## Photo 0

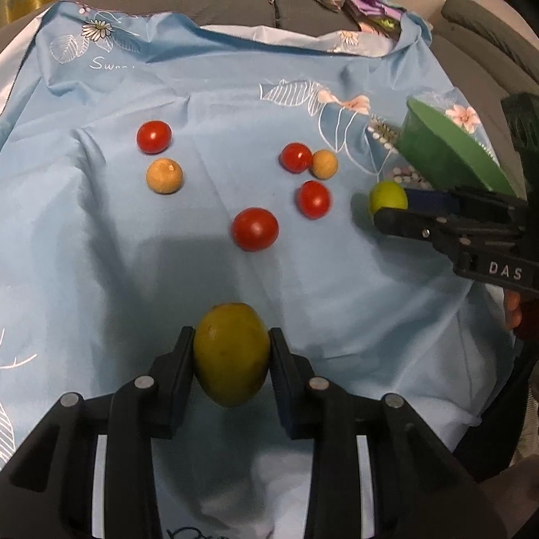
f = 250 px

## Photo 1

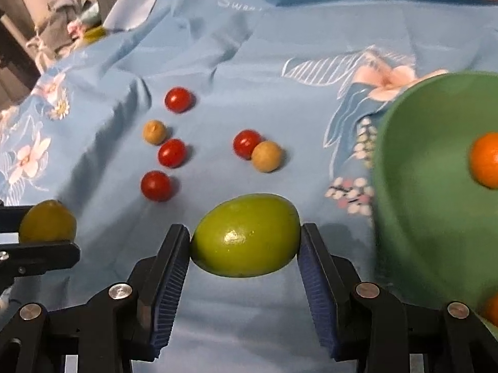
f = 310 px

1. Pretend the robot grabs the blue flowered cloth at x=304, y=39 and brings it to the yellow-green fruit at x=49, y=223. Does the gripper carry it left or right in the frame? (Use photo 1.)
Left.
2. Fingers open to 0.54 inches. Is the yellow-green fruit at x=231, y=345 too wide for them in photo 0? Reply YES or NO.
YES.
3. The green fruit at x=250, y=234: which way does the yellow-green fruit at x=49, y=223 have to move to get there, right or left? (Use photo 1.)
Right.
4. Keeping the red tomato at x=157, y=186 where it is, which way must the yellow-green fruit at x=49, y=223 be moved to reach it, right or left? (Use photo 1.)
Right.
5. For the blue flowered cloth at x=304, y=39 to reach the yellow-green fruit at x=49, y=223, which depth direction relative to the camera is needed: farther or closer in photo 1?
Closer.
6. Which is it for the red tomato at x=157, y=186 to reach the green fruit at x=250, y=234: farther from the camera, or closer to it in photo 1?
Closer.
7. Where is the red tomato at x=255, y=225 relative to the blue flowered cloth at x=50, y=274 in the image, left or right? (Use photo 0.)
Right.
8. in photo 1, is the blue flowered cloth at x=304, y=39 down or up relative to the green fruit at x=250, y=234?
Up.
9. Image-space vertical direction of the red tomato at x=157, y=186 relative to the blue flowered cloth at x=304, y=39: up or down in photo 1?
Down.
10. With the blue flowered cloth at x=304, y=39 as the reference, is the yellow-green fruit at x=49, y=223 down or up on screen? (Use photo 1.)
Down.
